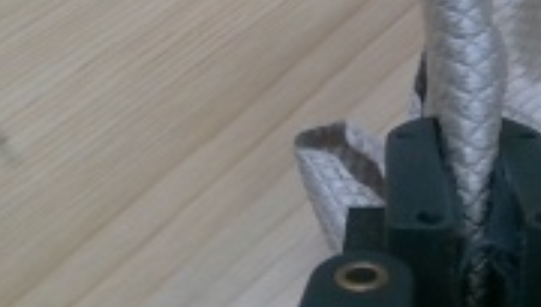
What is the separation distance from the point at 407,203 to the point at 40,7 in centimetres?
15.9

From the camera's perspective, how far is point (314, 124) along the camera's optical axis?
0.164m

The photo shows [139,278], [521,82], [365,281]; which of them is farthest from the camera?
[139,278]

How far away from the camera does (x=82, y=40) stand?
197mm

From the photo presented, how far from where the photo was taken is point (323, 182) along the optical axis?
14.3cm

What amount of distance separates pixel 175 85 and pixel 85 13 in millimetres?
41

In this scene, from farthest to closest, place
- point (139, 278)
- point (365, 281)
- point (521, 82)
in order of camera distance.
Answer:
1. point (139, 278)
2. point (521, 82)
3. point (365, 281)

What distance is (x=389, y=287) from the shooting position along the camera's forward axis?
0.069 meters

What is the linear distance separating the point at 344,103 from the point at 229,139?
30mm

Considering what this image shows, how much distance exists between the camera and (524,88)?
0.440ft

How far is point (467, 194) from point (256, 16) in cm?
10.6

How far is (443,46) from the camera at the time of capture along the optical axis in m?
0.093

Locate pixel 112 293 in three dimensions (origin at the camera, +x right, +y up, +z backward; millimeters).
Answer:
(-35, -32, -162)

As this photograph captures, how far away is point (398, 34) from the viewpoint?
168 mm

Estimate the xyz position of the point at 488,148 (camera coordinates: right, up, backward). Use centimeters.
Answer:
(3.2, 0.1, -9.3)

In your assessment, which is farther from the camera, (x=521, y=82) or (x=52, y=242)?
(x=52, y=242)

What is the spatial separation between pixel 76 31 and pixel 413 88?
101mm

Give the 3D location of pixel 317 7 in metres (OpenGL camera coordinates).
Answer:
(0.013, 0.040, -0.179)

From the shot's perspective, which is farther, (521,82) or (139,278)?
(139,278)

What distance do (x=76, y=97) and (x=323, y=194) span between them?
0.270 ft

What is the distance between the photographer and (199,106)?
176 mm

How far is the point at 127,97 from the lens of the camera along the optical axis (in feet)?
0.605

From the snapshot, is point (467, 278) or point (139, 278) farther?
point (139, 278)
